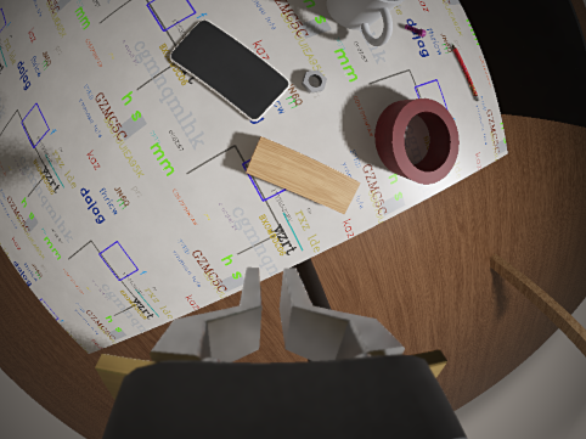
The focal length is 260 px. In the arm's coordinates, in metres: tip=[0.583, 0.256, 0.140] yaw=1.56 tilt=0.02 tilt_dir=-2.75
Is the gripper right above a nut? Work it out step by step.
Nut: at (319, 77)
Going straight down, the gripper lands at: (257, 179)
Gap right in the picture ≈ 0.066 m
Gap up in the picture ≈ 0.134 m
Picture right, in the arm's axes = (cos(yaw), sin(yaw)) = (cos(1.56), sin(1.56)) = (0.011, 1.000)
Picture up, in the arm's axes = (-sin(yaw), cos(yaw)) = (-1.000, 0.011)
Move = gap right × picture right + gap up × picture up = 0.066 × (0.011, 1.000) + 0.134 × (-1.000, 0.011) = (-0.133, 0.067) m
Goal = tip + move = (0.583, 0.256) + (-0.133, 0.067) = (0.450, 0.323) m
Distance to move = √((-0.133)² + 0.067²) = 0.149 m
Lined up (within 0.02 m)? 0.149 ≥ 0.02, so no
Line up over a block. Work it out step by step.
Block: at (302, 175)
Going straight down, the gripper lands at: (257, 179)
Gap right in the picture ≈ 0.050 m
Gap up in the picture ≈ 0.013 m
Picture right, in the arm's axes = (cos(yaw), sin(yaw)) = (cos(1.56), sin(1.56)) = (0.011, 1.000)
Picture up, in the arm's axes = (-sin(yaw), cos(yaw)) = (-1.000, 0.011)
Move = gap right × picture right + gap up × picture up = 0.050 × (0.011, 1.000) + 0.013 × (-1.000, 0.011) = (-0.012, 0.050) m
Goal = tip + move = (0.583, 0.256) + (-0.012, 0.050) = (0.571, 0.306) m
Distance to move = √((-0.012)² + 0.050²) = 0.051 m
Lined up before moving (within 0.02 m)? 0.051 ≥ 0.02, so no
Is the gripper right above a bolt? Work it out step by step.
Bolt: at (417, 31)
Going straight down, the gripper lands at: (257, 179)
Gap right in the picture ≈ 0.202 m
Gap up in the picture ≈ 0.238 m
Picture right, in the arm's axes = (cos(yaw), sin(yaw)) = (cos(1.56), sin(1.56)) = (0.011, 1.000)
Picture up, in the arm's axes = (-sin(yaw), cos(yaw)) = (-1.000, 0.011)
Move = gap right × picture right + gap up × picture up = 0.202 × (0.011, 1.000) + 0.238 × (-1.000, 0.011) = (-0.236, 0.205) m
Goal = tip + move = (0.583, 0.256) + (-0.236, 0.205) = (0.347, 0.461) m
Distance to move = √((-0.236)² + 0.205²) = 0.313 m
Lined up (within 0.02 m)? 0.313 ≥ 0.02, so no
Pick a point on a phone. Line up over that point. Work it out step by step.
Phone: at (230, 69)
Going straight down, the gripper lands at: (257, 179)
Gap right in the picture ≈ -0.038 m
Gap up in the picture ≈ 0.136 m
Picture right, in the arm's axes = (cos(yaw), sin(yaw)) = (cos(1.56), sin(1.56)) = (0.011, 1.000)
Picture up, in the arm's axes = (-sin(yaw), cos(yaw)) = (-1.000, 0.011)
Move = gap right × picture right + gap up × picture up = -0.038 × (0.011, 1.000) + 0.136 × (-1.000, 0.011) = (-0.136, -0.037) m
Goal = tip + move = (0.583, 0.256) + (-0.136, -0.037) = (0.447, 0.219) m
Distance to move = √((-0.136)² + (-0.037)²) = 0.141 m
Lined up before moving (within 0.02 m)? 0.141 ≥ 0.02, so no
